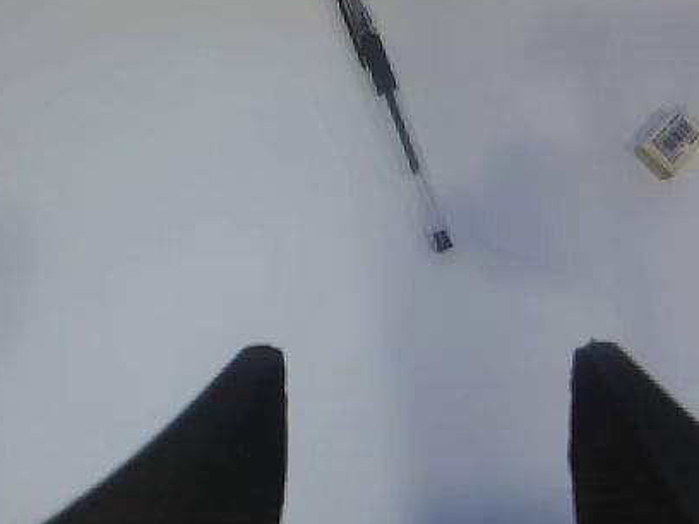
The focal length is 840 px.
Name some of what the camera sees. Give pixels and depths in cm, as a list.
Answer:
- pen (389,100): 41.0 cm
- eraser (672,141): 41.0 cm

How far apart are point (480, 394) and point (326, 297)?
0.277 ft

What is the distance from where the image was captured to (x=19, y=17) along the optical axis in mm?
409

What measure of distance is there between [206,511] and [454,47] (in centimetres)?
36.8

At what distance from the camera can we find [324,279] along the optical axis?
397 millimetres

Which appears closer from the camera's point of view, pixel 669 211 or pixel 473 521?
pixel 473 521

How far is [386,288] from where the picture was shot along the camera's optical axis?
39.9cm

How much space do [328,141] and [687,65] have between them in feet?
0.64

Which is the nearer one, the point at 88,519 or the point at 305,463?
the point at 88,519

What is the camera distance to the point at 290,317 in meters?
0.39

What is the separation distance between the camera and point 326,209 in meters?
0.40

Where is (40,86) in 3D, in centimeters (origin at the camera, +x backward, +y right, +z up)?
(-40.4, -14.4, 8.3)

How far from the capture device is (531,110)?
41.9cm

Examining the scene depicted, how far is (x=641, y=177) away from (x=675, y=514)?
14.32 inches

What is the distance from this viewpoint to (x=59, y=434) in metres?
0.38

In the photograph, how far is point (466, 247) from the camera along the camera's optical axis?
40.5cm

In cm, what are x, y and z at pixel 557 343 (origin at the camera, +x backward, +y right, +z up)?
(-40.0, 9.9, -3.9)

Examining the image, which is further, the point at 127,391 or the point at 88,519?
the point at 127,391
